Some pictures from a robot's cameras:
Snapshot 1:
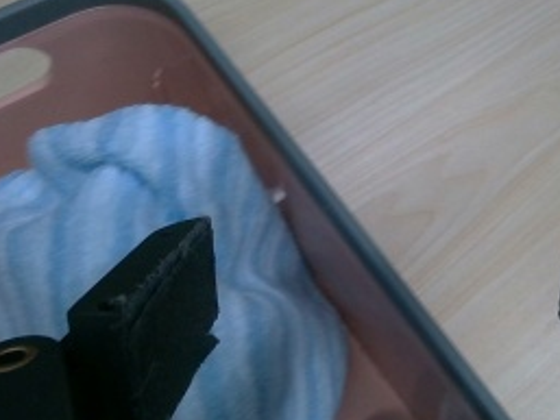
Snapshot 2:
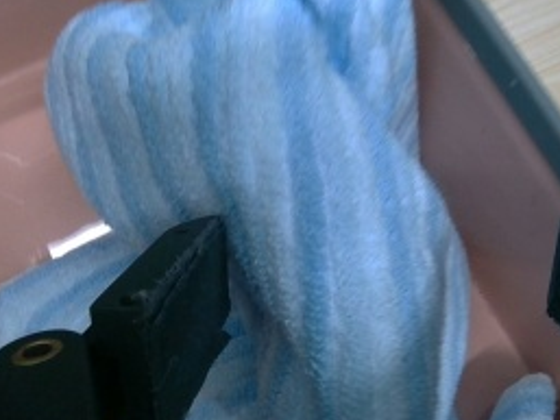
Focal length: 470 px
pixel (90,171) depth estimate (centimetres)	13.3
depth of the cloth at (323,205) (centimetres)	10.1
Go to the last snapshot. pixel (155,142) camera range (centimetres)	11.8
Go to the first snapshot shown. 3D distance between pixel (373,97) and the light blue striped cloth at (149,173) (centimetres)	16.8
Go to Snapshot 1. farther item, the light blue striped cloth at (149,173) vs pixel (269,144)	pixel (269,144)
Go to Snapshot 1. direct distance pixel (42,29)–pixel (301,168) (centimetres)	12.3
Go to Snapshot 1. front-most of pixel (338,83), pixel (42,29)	pixel (42,29)
